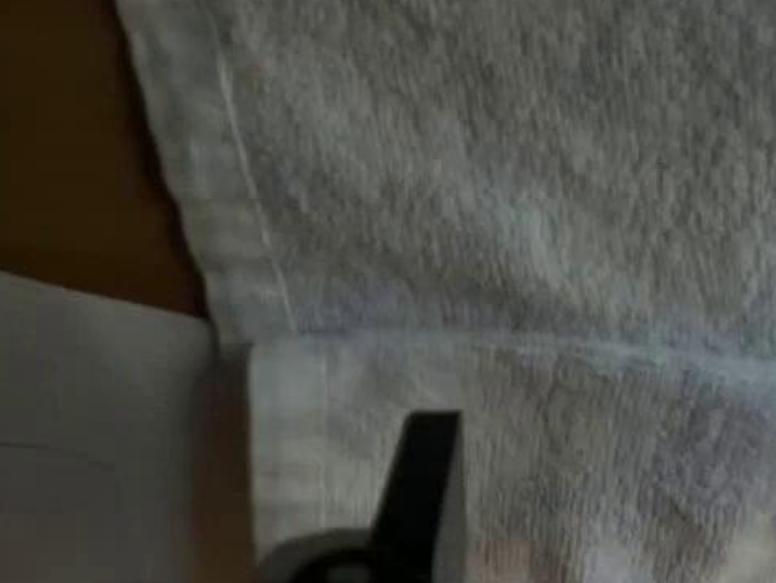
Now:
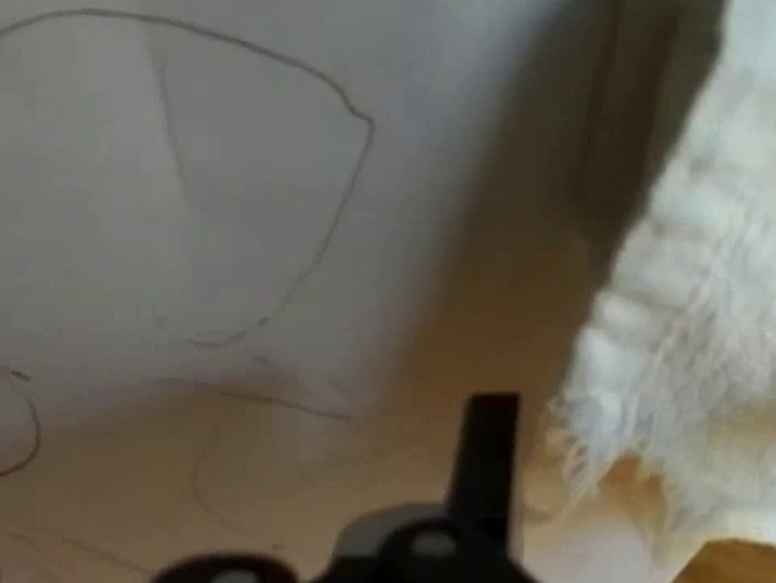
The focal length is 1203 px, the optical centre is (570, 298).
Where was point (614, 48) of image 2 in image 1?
[232, 392]
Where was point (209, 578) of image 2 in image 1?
on the gripper
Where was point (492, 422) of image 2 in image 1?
on the gripper
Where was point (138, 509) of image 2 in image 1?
out of view
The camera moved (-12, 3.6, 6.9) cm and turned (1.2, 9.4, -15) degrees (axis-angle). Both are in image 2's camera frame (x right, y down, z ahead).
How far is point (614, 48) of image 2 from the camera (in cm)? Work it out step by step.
Same point in image 1: (232, 392)
Lens distortion: small
With the camera's turn undone = (232, 392) rotated by (-1.2, -9.4, 15) degrees = (-9, 300)
Shift in x = -9 − 614 = -623 px
Pixels from centre = -9 − 570 = -579 px
Depth = (focal length × move right − pixels from centre × move ahead) / shift = (1203 × (-12) − (-579) × 6.9) / (-623) = (-14436 − (-3995.1)) / (-623) = -10440.9 / (-623) = 16.8 cm
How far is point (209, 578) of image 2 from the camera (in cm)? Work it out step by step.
Same point in image 1: it moves with the camera, so can't triangulate
Depth ≈ 11.1 cm
